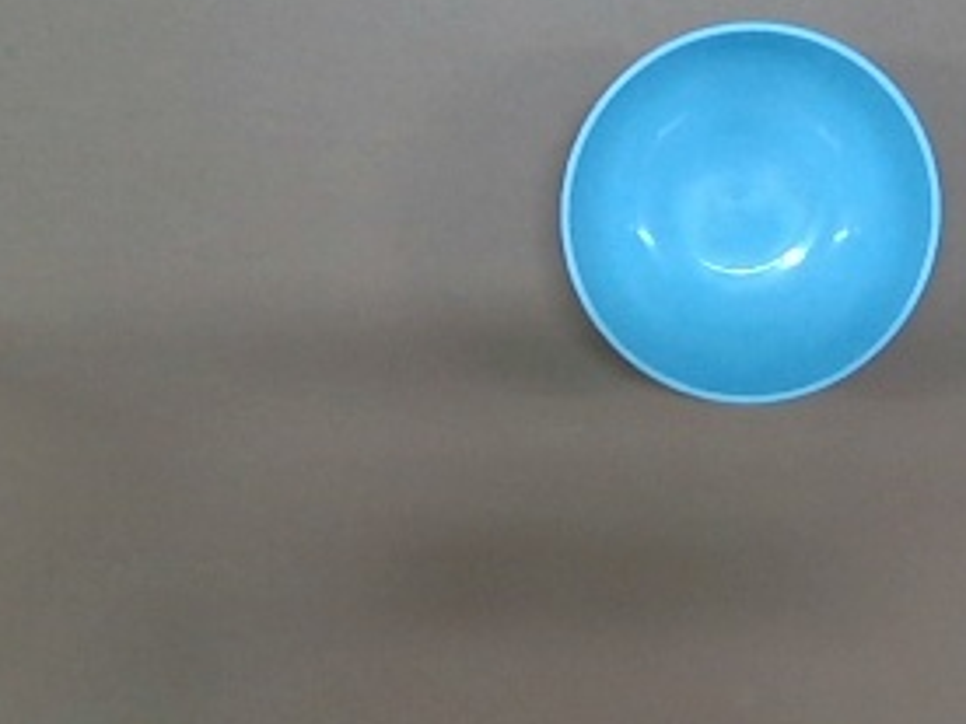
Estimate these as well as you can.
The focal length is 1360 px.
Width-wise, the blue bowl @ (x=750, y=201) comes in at 13cm.
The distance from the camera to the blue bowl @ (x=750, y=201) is 51cm.
